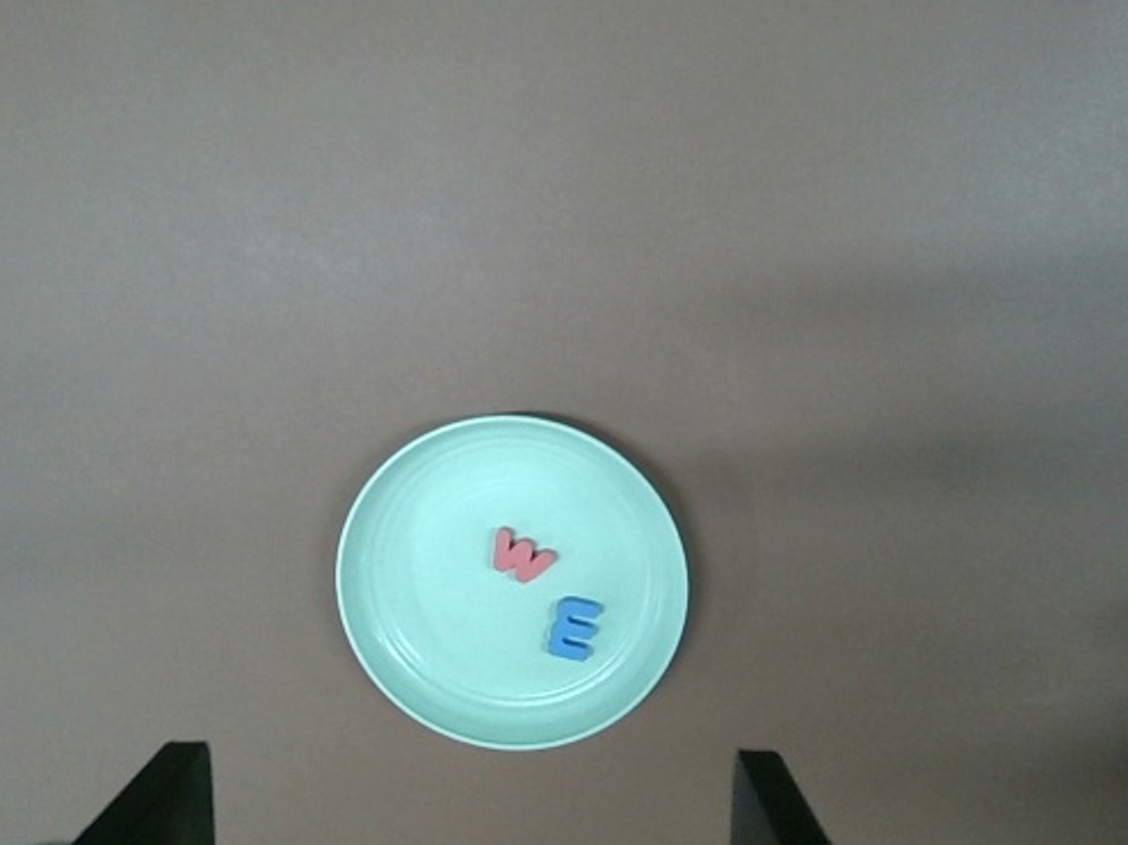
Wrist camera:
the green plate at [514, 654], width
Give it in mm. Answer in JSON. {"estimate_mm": 199}
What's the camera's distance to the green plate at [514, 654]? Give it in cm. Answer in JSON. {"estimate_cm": 53.1}
